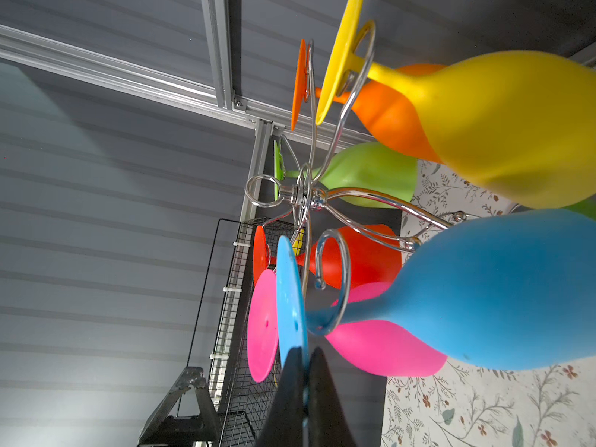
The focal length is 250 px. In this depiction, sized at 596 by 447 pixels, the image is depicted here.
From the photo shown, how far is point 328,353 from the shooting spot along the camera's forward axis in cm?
59.0

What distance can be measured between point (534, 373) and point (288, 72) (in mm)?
552

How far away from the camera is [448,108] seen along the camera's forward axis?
0.149 metres

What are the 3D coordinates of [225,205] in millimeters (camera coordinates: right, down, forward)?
(-161, -39, 571)

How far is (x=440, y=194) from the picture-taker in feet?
1.632

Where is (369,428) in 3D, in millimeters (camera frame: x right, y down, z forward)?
(170, 453, 595)

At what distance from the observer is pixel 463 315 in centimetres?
11.1

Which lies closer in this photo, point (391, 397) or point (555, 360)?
point (555, 360)

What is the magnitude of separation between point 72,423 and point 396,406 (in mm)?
615

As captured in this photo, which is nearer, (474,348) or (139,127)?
(474,348)

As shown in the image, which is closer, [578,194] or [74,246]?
[578,194]

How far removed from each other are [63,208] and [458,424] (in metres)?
0.778

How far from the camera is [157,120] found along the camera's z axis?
0.557 meters

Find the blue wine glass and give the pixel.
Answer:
[504,302]

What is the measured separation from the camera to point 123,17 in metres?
0.412

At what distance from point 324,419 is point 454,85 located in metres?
0.172

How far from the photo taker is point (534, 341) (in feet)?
0.347

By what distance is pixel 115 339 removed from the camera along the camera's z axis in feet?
1.651
